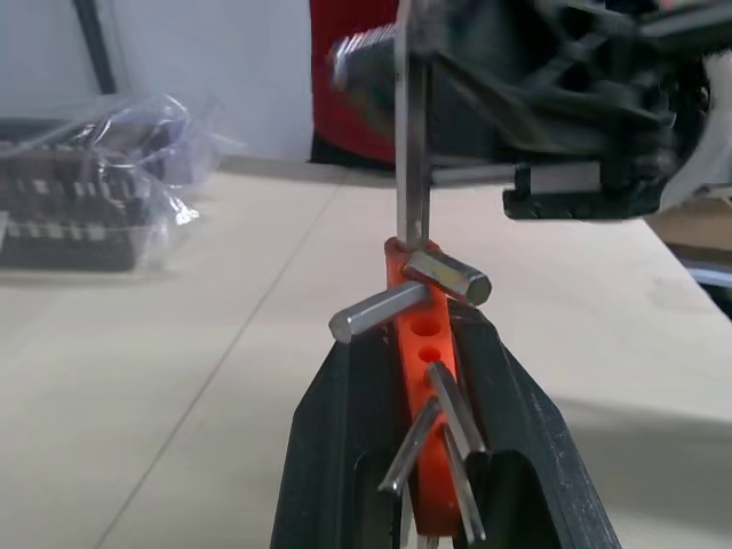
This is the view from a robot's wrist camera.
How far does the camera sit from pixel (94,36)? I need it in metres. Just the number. 0.869
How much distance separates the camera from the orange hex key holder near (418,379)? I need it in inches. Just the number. 2.7
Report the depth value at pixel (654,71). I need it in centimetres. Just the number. 9.1
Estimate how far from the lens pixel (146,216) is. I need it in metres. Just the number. 0.378
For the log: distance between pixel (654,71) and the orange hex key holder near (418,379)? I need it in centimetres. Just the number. 8.0
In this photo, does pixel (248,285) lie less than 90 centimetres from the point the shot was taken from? yes
